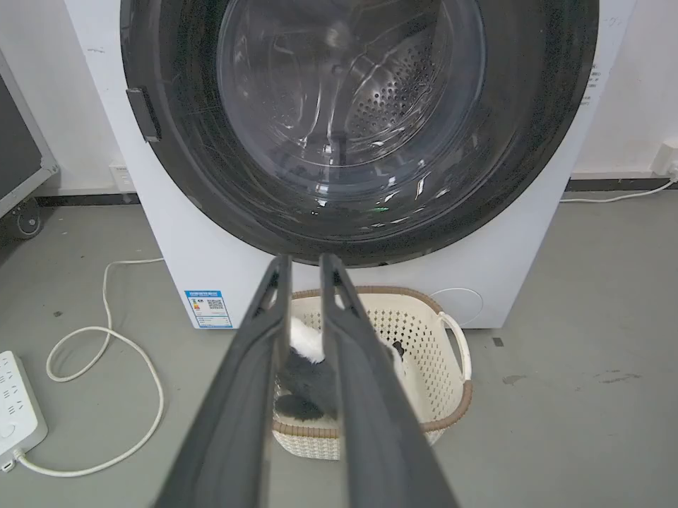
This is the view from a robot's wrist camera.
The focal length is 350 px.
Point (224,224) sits 476 mm from the camera.
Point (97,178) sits 1060 mm from the camera.
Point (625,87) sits 900 mm from the camera.
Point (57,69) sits 842 mm from the camera.
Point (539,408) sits 597 mm from the camera.
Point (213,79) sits 396 mm from the camera.
